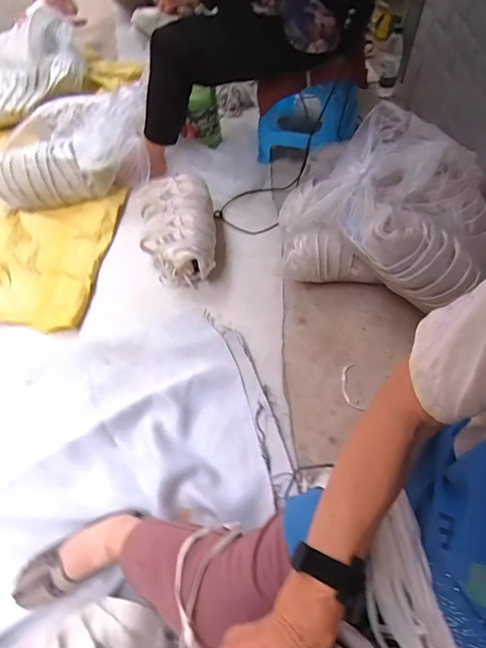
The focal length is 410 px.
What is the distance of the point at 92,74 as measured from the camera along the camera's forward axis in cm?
187.4

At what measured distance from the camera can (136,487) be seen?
83.7 cm

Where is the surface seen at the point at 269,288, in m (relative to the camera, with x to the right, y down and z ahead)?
(0.075, -0.094, 1.121)

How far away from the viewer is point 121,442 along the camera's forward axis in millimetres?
881

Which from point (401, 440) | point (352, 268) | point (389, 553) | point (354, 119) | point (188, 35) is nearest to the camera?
point (401, 440)

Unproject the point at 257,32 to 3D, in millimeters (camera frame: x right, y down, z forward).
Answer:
(44, -794, 1166)

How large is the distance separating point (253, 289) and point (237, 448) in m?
0.45

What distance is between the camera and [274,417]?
0.88 metres

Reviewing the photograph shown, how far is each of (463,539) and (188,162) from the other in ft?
4.35

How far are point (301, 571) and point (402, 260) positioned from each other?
711mm

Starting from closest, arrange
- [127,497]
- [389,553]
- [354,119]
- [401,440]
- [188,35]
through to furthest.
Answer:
[401,440], [389,553], [127,497], [188,35], [354,119]

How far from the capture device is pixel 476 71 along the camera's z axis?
3.808 ft

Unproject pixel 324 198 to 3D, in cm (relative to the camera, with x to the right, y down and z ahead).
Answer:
(19.8, -29.9, 98.3)

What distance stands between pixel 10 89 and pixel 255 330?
4.654 ft

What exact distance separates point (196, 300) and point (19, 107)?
47.50 inches

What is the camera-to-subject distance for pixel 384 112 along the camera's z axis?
100.2cm

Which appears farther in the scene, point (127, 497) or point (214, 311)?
point (214, 311)

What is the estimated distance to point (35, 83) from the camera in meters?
1.68

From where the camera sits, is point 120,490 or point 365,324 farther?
point 365,324

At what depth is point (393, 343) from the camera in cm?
100.8

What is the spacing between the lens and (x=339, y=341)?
1.02 meters

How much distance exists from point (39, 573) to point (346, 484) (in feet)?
2.05
